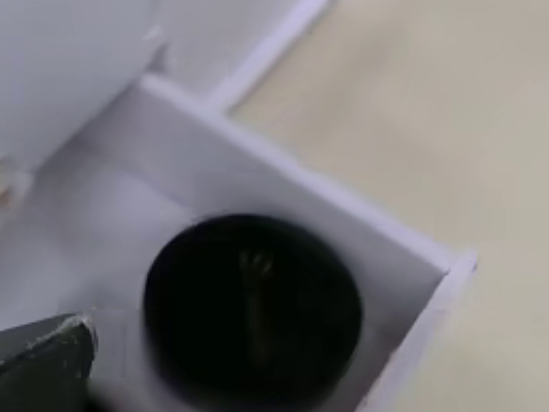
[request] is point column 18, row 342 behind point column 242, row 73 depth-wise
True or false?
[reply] false
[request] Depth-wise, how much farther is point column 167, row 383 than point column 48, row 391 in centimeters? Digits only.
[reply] 10.6
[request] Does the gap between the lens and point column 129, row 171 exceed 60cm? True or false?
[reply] false
